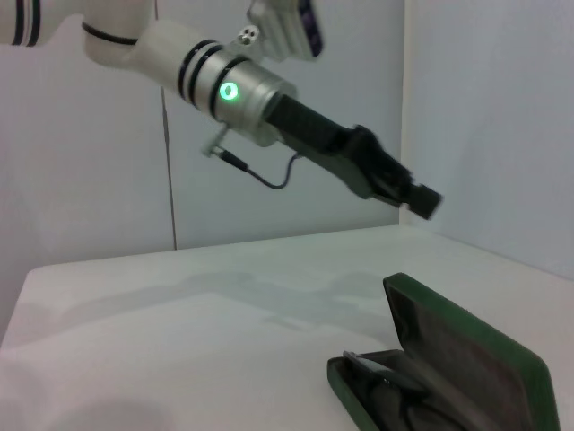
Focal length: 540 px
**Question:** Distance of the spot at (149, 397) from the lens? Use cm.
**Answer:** Around 40.7 centimeters

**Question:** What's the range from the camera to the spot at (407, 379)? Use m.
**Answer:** Around 0.377 meters

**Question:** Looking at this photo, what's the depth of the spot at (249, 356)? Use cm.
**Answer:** Around 46.8 centimeters

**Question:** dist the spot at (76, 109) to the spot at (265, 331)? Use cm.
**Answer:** Around 40.4 centimeters

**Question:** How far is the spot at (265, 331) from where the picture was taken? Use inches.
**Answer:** Around 20.4 inches

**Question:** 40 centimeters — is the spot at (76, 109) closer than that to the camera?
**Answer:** No

